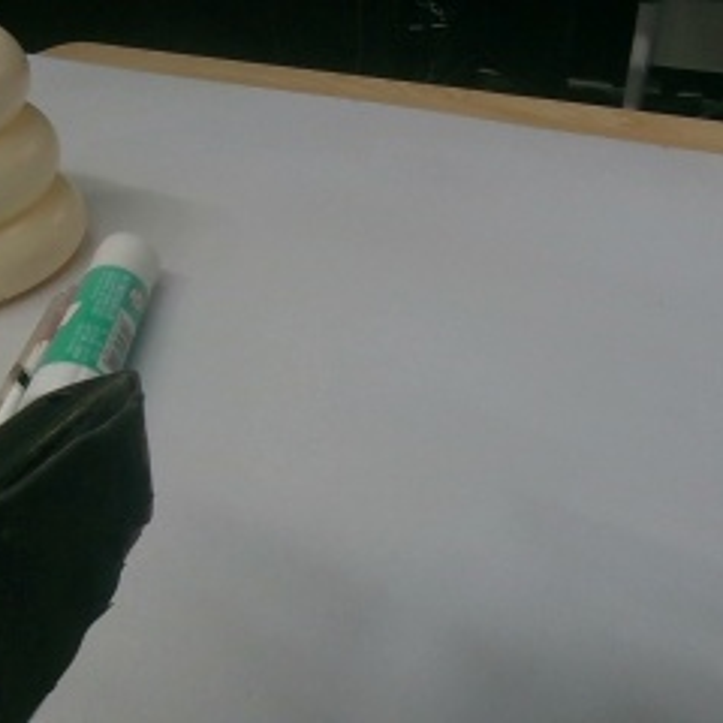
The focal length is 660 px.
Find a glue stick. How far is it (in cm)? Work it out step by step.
Pixel: (88, 350)
Edges: (67, 314), (129, 346)
Size in pixels = √((129 - 67)² + (346 - 314)²) = 70 px
True size ≈ 2.4 cm
Distance = focal length × true size / size in pixels = 660 × 2.4 / 70 = 22.6 cm
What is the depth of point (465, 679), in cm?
15.6
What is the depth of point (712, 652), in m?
0.157
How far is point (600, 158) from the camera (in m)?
0.355
